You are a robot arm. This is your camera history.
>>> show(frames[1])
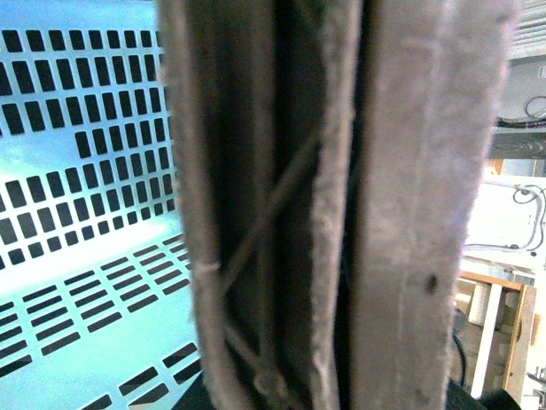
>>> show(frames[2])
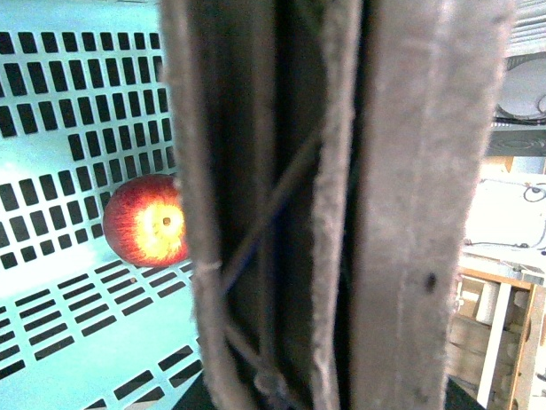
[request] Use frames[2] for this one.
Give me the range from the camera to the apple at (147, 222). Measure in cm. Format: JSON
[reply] {"answer_cm": 25.4}
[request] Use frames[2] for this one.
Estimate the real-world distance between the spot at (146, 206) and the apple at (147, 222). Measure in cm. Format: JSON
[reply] {"answer_cm": 1.2}
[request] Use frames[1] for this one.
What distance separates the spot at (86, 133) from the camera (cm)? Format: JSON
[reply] {"answer_cm": 26.7}
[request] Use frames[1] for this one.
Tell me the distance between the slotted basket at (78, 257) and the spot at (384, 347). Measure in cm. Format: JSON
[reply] {"answer_cm": 30.1}
